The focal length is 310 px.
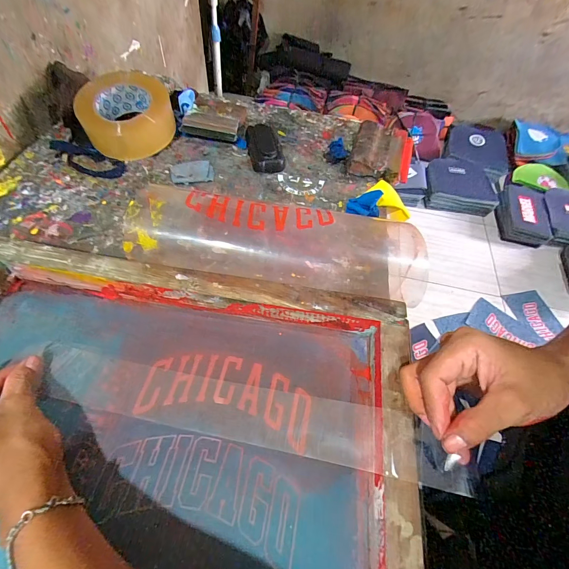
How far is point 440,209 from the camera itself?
5.035 ft

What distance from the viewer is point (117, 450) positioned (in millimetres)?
272

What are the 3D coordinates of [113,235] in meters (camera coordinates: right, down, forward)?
(-0.220, -0.063, 0.402)

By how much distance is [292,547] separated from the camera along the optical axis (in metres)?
0.242

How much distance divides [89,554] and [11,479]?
77 millimetres

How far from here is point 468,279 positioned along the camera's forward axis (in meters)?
1.318

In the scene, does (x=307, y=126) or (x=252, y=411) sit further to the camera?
(x=307, y=126)

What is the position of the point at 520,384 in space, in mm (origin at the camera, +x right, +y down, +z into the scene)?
(167, 70, 223)

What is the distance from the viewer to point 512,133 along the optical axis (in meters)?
1.902

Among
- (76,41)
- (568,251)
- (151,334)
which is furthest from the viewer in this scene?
(568,251)

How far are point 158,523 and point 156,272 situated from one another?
0.223 metres

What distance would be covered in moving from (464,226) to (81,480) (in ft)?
5.507

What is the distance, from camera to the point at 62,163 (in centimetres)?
46.6

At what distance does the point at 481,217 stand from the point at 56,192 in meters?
1.698

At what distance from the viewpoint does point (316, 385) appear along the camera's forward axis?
0.315 m

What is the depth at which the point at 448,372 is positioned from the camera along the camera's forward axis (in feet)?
0.777

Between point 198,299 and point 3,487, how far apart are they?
0.651ft

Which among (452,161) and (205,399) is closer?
(205,399)

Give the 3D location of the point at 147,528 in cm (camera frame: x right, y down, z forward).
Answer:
(-10.7, 19.0, 24.3)

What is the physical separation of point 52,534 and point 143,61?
881mm

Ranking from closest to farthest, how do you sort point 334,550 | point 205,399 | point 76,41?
1. point 334,550
2. point 205,399
3. point 76,41

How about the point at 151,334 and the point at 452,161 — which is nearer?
the point at 151,334

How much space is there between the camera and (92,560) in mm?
186
